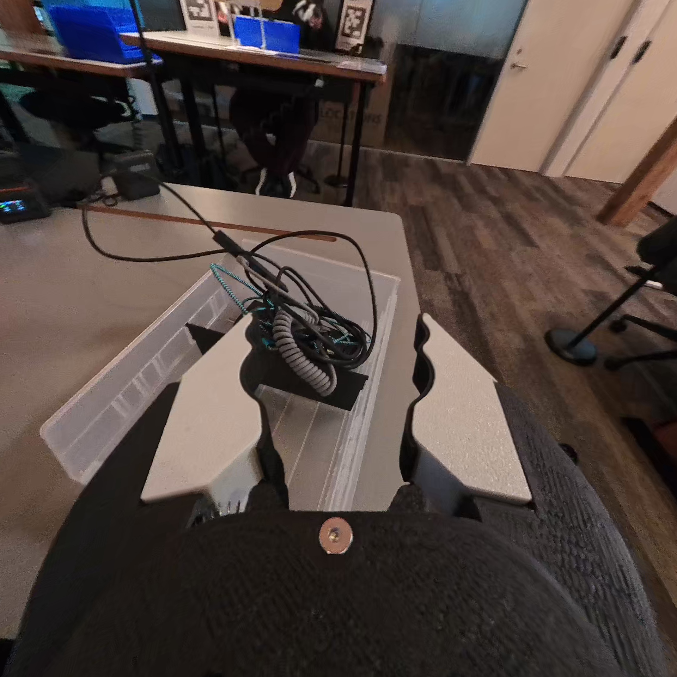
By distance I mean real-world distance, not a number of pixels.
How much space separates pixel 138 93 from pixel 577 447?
15.177 feet

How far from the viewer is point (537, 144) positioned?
11.067 feet

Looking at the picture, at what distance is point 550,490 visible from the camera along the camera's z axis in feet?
0.20

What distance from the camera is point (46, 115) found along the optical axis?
189.1 cm

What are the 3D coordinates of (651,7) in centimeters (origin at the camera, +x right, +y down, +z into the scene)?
(278.7, -294.8, 253.3)

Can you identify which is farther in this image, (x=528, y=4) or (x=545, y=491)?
(x=528, y=4)

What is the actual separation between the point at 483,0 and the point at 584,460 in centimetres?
388.6

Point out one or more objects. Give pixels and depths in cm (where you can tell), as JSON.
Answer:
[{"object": "grey coiled cable", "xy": [300, 352]}, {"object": "teal braided cable", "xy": [230, 291]}, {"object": "black divider", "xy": [346, 393], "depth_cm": 30.4}, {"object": "bin", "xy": [121, 399], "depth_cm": 24.1}, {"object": "lit screen", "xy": [18, 207], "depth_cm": 50.5}]

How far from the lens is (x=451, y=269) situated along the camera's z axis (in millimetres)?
1887

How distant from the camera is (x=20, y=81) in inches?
58.00

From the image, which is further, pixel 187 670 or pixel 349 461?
pixel 349 461

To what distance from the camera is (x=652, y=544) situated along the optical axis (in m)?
0.92

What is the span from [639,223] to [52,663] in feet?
13.78

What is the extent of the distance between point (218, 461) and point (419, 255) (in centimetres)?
207.8

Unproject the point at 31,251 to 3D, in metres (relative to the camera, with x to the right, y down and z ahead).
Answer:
(-0.507, -0.144, 0.470)

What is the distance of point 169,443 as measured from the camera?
71 millimetres

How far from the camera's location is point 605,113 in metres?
3.09

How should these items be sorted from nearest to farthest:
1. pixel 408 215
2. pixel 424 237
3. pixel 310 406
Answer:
pixel 310 406
pixel 424 237
pixel 408 215
